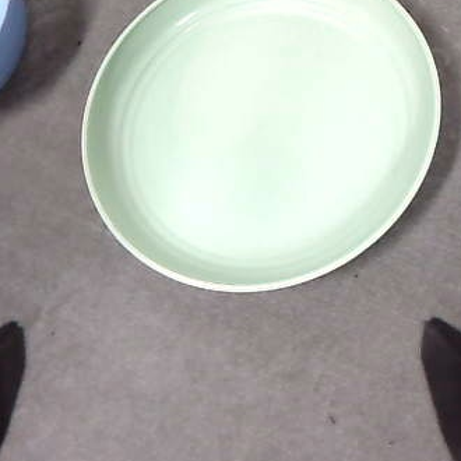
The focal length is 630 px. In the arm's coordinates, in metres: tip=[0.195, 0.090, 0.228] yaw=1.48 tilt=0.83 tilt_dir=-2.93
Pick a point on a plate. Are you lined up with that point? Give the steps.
Plate: pixel (260, 125)
Going straight down, the gripper lands at: (352, 418)
Error right in the image ~ -0.040 m
Error up in the image ~ 0.159 m
Image right, in the arm's axes = (cos(yaw), sin(yaw)) = (cos(1.48), sin(1.48)) = (0.091, 0.996)
Image up, in the arm's axes = (-sin(yaw), cos(yaw)) = (-0.996, 0.091)
Move = error right * image right + error up * image up = -0.040 * (0.091, 0.996) + 0.159 * (-0.996, 0.091) = (-0.162, -0.025) m
Target = tip + move = (0.195, 0.090) + (-0.162, -0.025) = (0.033, 0.065) m
Distance to move = sqrt((-0.162)**2 + (-0.025)**2) = 0.164 m
Lined up (within 0.02 m)? 0.164 >= 0.02, so no
